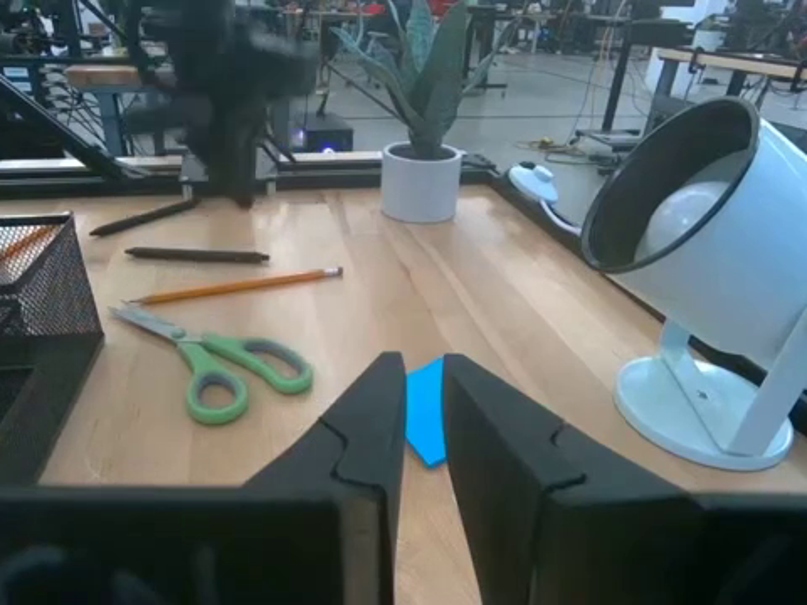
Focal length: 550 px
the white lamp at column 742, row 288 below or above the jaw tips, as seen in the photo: Above.
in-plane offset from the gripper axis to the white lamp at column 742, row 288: Right 0.169 m, down 0.030 m.
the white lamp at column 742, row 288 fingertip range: 0.229 m.
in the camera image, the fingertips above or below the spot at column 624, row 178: Below.
